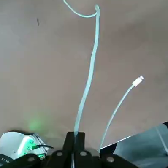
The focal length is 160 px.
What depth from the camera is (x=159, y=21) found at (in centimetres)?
45.4

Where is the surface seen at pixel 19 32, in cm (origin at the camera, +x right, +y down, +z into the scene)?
(-19.7, -15.7, 50.4)

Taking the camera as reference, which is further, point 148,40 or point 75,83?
point 75,83

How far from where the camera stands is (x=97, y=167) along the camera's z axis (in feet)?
0.31

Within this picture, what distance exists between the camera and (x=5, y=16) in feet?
1.61

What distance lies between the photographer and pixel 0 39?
518 mm

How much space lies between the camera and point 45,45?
1.679 feet

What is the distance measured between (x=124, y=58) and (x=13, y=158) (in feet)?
1.66

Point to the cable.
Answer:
[91,64]

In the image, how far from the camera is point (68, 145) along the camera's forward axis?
0.405ft

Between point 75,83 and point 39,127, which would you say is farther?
point 39,127

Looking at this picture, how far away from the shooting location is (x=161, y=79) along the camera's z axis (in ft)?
1.70

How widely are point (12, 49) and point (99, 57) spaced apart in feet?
0.92

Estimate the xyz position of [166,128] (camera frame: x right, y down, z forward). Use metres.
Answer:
(0.716, 0.392, 1.405)

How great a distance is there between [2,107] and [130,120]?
1.579 ft

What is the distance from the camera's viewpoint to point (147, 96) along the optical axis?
54.4 centimetres

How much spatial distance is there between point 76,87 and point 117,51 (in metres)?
0.18

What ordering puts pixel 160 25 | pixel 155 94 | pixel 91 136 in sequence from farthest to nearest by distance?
pixel 91 136 > pixel 155 94 > pixel 160 25
